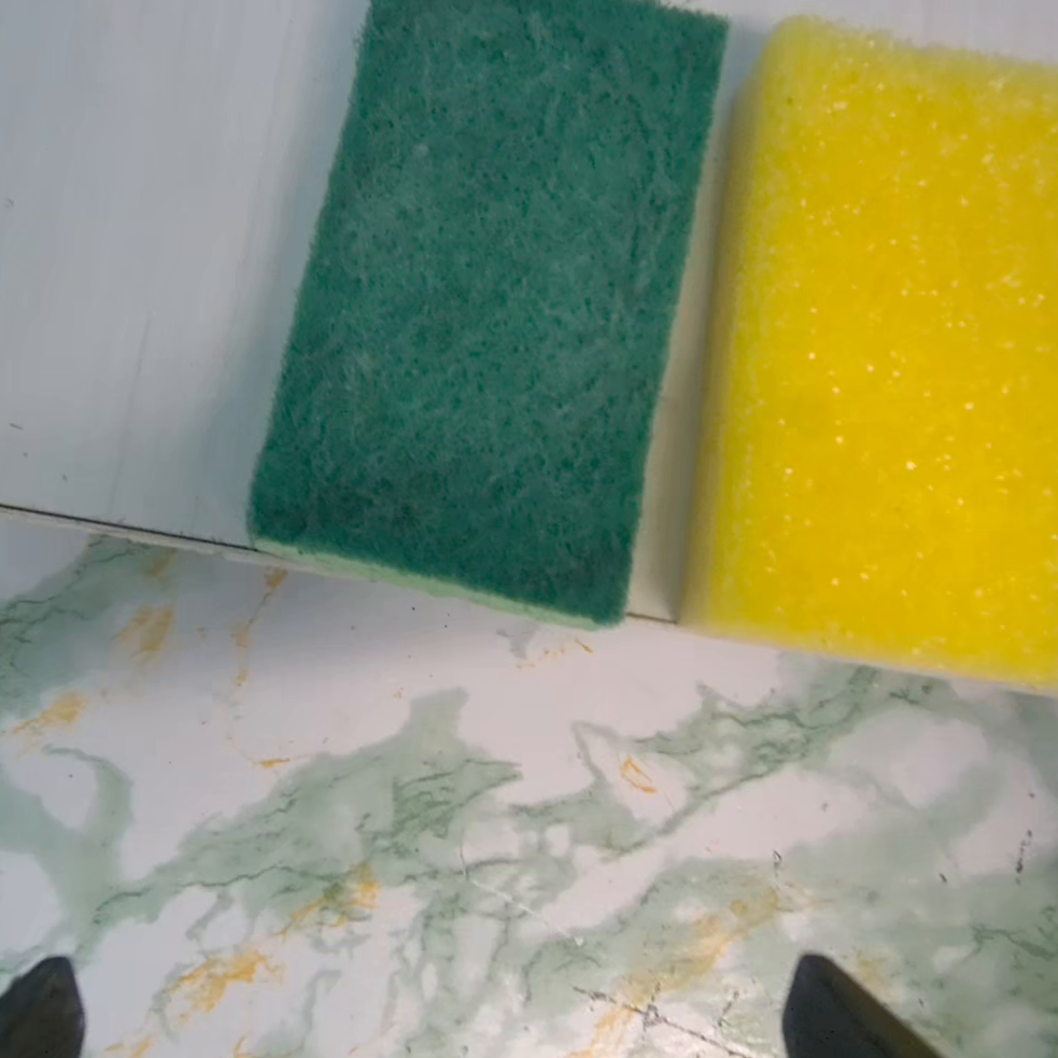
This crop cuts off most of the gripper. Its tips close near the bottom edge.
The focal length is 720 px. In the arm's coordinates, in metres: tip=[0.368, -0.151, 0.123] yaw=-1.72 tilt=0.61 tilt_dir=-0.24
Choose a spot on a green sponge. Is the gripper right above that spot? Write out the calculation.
Green sponge: pixel (488, 299)
Where the gripper would land: (398, 829)
Offset right in the picture: about 0.014 m
Offset up in the picture: about 0.103 m
Picture right, in the arm's axes = (cos(yaw), sin(yaw)) = (cos(-1.72), sin(-1.72)) = (-0.149, -0.989)
Picture up, in the arm's axes = (-sin(yaw), cos(yaw)) = (0.989, -0.149)
Move = offset right * picture right + offset up * picture up = 0.014 * (-0.149, -0.989) + 0.103 * (0.989, -0.149) = (0.100, -0.029) m
Goal = tip + move = (0.368, -0.151) + (0.100, -0.029) = (0.468, -0.180) m
Distance to move = sqrt(0.100^2 + (-0.029)^2) = 0.104 m
Lined up (within 0.02 m)? 0.104 >= 0.02, so no
